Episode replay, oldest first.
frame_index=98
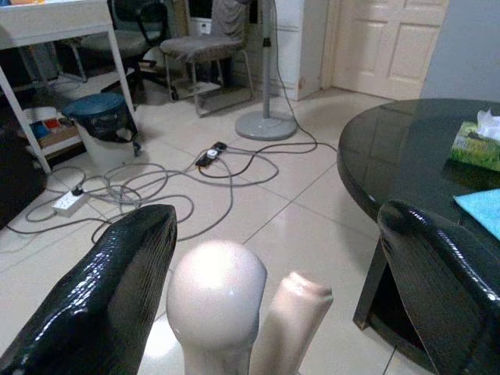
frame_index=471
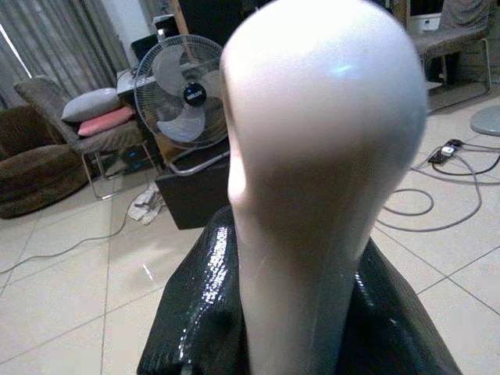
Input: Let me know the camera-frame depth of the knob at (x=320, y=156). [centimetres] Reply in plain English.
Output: It's about 5.9 centimetres away.
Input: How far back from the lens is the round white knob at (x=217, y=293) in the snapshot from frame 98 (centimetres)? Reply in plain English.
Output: Estimated at 8.7 centimetres.
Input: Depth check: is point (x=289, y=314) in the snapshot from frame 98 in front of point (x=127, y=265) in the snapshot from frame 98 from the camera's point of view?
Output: No.
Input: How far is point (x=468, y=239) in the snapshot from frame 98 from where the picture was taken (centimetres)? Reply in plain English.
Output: Depth: 7.1 centimetres.
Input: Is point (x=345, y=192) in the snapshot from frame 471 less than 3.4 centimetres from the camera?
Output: No.
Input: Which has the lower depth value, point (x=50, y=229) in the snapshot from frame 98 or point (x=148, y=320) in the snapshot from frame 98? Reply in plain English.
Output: Pretty sure it's point (x=148, y=320) in the snapshot from frame 98.
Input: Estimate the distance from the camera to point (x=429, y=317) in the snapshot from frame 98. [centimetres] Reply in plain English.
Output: Roughly 7.6 centimetres.
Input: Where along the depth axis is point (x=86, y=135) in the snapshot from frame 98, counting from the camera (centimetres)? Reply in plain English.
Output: Roughly 139.9 centimetres.
